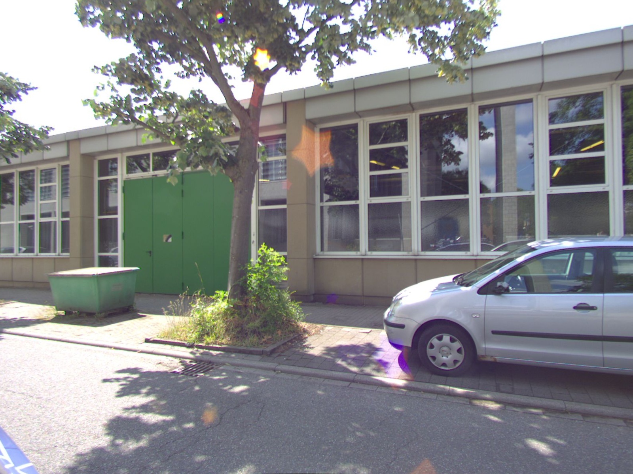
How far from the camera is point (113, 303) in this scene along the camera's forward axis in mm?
8109

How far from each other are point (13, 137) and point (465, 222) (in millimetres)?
11217

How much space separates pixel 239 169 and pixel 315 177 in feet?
11.0

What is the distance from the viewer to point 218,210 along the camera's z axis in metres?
10.5

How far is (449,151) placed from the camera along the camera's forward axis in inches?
492

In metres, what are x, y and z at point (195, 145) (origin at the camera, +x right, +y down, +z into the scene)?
(-1.89, -1.39, 6.10)

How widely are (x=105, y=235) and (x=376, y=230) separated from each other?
8.91 m

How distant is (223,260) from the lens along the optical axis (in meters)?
10.5

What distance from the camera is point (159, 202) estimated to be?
11.4 m

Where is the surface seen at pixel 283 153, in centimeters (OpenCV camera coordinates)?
(-94, -228, 1098)

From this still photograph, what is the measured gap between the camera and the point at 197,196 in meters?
10.8

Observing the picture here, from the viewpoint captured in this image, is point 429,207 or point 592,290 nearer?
point 592,290

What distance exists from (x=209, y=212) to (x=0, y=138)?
18.9 feet

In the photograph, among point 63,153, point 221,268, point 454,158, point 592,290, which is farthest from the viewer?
point 454,158

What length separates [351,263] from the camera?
29.3 feet

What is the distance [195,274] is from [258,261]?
473 centimetres

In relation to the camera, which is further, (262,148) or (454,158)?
(454,158)

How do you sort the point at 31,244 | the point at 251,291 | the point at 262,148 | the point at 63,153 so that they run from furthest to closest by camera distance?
the point at 31,244 > the point at 63,153 > the point at 262,148 > the point at 251,291

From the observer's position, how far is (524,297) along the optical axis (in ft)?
13.1

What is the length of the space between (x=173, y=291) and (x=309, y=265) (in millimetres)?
4481

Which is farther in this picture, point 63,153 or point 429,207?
point 63,153

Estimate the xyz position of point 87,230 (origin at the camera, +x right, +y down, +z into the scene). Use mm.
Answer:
(-7199, -205, 12173)

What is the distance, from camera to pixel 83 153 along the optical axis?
11850 millimetres
